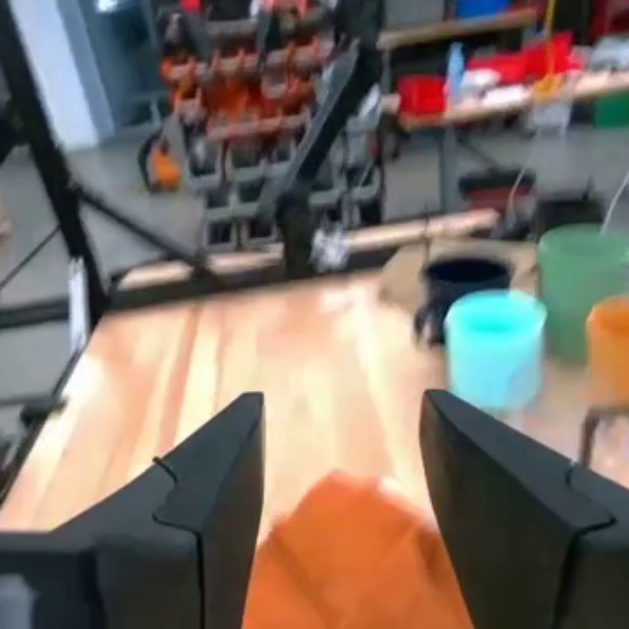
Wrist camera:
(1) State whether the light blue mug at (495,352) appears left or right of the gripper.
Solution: Right
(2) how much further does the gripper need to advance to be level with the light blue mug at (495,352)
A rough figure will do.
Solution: 0.36 metres
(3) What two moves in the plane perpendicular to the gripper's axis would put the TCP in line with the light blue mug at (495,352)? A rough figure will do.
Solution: Right by 0.17 metres, then down by 0.15 metres
